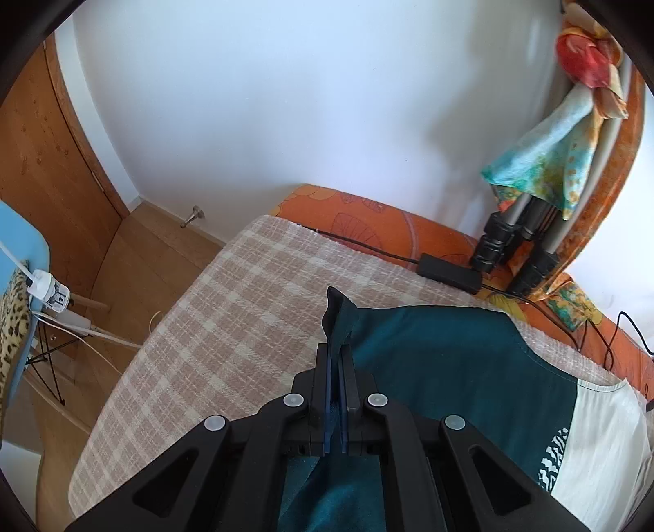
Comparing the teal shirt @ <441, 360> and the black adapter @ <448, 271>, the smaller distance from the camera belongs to the teal shirt.
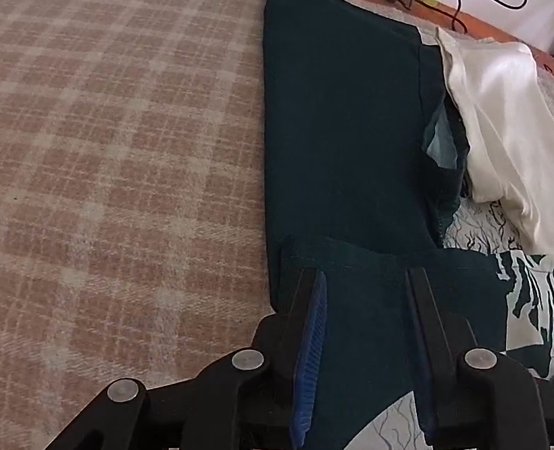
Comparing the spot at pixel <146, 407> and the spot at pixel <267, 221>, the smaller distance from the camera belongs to the spot at pixel <146, 407>.
